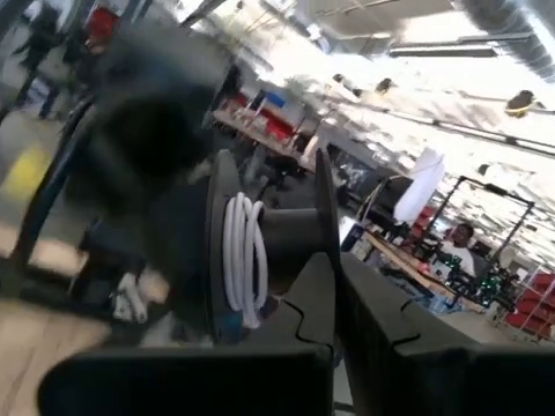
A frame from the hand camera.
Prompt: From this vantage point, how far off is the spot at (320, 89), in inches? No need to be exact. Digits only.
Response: 213

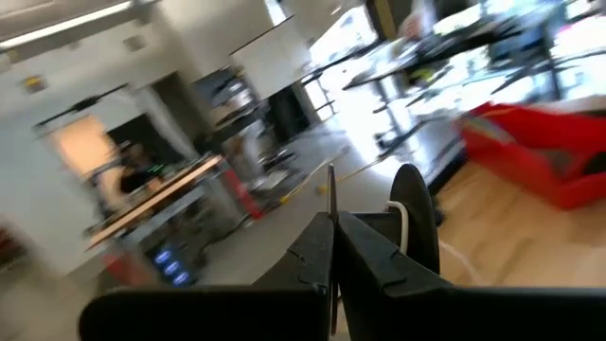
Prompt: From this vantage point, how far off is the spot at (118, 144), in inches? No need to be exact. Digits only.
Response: 118

